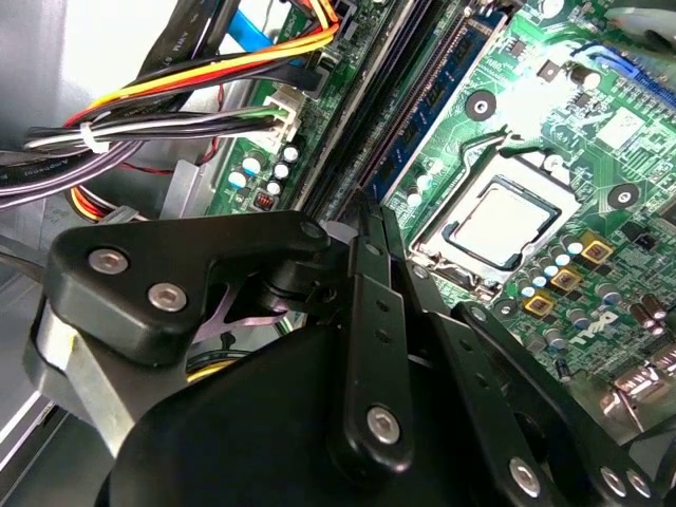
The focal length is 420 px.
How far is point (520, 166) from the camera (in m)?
0.17
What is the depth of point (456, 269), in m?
0.20
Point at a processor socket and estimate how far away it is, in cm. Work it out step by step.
Position in the image: (510, 205)
Opposite edges: (462, 270), (546, 155)
Span in pixels = √((546 − 462)² + (270 − 155)²) = 142 px
Physical span ≈ 6.1 cm
Depth = focal length × physical span / span in pixels = 420 × 6.1 / 142 = 18.0 cm
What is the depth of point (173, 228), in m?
0.09
